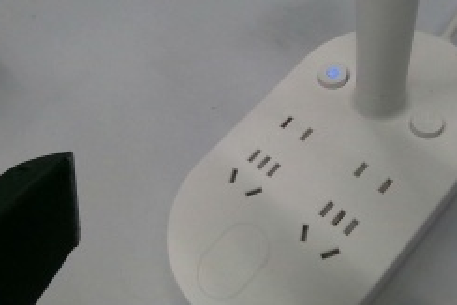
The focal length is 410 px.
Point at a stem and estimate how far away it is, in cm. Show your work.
Pixel: (392, 2)
Endpoints: (357, 13), (417, 14)
Apparent size = sqrt((417 - 357)**2 + (14 - 13)**2) = 60 px
Physical size ~ 2.1 cm
Depth = focal length * physical size / apparent size = 410 * 2.1 / 60 = 14.3 cm
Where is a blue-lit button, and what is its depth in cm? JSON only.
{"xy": [336, 75], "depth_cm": 20.9}
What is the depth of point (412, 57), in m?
0.206
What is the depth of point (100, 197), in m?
0.248
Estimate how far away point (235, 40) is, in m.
0.289
